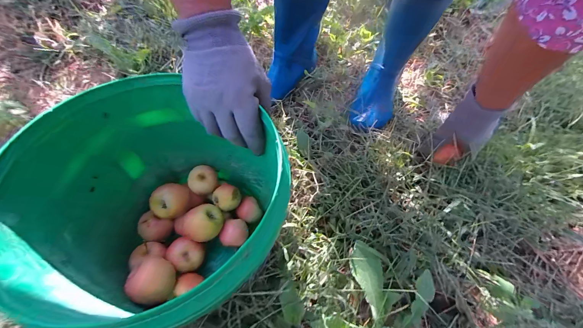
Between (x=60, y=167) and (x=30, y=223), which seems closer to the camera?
(x=30, y=223)

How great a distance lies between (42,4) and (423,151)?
3.528ft

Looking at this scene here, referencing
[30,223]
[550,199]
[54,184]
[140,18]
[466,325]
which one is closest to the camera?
[30,223]

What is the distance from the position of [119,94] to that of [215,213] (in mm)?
208

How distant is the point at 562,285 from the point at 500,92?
1.086 ft

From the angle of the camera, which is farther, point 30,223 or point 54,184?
point 54,184

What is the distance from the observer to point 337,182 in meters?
0.48

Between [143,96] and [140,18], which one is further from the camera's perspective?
[140,18]

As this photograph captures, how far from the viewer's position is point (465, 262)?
392 mm

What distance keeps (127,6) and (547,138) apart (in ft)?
3.67

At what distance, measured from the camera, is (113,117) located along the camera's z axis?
0.31 meters

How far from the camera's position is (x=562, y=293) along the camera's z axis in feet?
1.27

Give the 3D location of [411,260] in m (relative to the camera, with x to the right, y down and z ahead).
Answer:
(0.176, 0.141, 0.364)

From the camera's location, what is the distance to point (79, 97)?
27.0 centimetres

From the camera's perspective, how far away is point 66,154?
0.934 feet

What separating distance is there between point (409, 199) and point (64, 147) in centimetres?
52.0

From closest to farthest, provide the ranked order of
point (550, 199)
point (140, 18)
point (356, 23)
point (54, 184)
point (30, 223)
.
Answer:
point (30, 223) < point (54, 184) < point (550, 199) < point (140, 18) < point (356, 23)

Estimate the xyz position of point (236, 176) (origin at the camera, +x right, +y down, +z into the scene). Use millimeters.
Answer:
(-100, 22, 449)

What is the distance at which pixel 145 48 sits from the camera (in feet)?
2.03

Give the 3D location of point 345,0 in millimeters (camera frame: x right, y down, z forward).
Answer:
(171, -518, 788)

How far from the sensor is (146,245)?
1.270 ft

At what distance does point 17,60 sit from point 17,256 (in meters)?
0.74

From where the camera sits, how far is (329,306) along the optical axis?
0.34 metres
